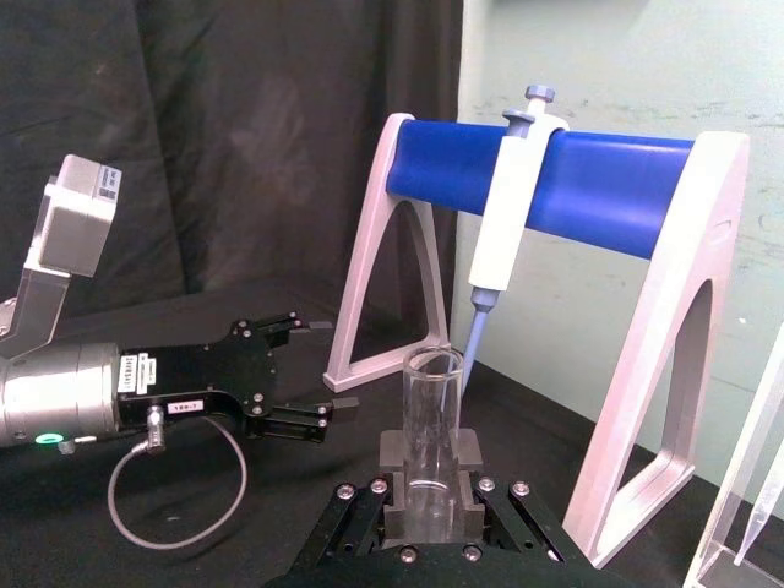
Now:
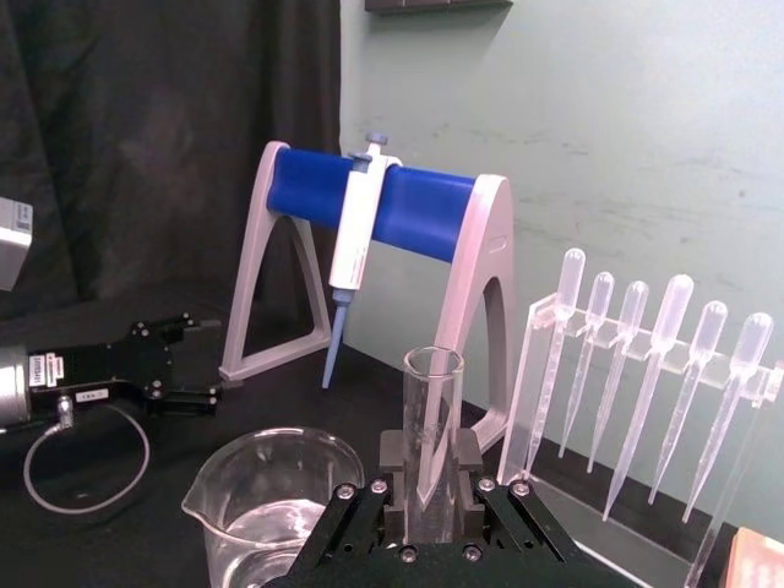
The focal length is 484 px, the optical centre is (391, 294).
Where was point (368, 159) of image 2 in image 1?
[529, 120]
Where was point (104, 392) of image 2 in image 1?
[199, 404]
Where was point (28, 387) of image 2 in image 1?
[116, 393]
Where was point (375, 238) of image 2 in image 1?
[529, 225]
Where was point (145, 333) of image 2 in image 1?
[247, 334]
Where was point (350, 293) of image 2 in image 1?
[494, 294]
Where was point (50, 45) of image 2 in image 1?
[168, 27]
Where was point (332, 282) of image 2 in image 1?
[473, 280]
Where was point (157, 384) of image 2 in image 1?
[258, 397]
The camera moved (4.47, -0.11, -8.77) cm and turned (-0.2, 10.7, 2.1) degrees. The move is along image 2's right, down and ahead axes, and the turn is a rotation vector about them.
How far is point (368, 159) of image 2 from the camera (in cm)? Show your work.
In image 1: (529, 120)
Lens distortion: small
With the camera's turn undone = (529, 120) rotated by (0.2, -10.7, -2.1) degrees = (429, 121)
Shift in x = 429 - 368 = 61 px
Pixels from centre = 429 - 391 = 38 px
Depth = (focal length * move right - pixels from centre * move ahead) / shift = (484 * 4.47 - 38 * (-8.77)) / 61 = (2163.48 - (-333.26)) / 61 = 2496.74 / 61 = 40.9 cm
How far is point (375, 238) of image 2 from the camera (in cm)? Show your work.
In image 1: (529, 225)
Lens distortion: small
With the camera's turn undone = (529, 225) rotated by (0.2, -10.7, -2.1) degrees = (433, 222)
Shift in x = 433 - 375 = 58 px
Pixels from centre = 433 - 391 = 42 px
Depth = (focal length * move right - pixels from centre * move ahead) / shift = (484 * 4.47 - 42 * (-8.77)) / 58 = (2163.48 - (-368.34)) / 58 = 2531.82 / 58 = 43.7 cm
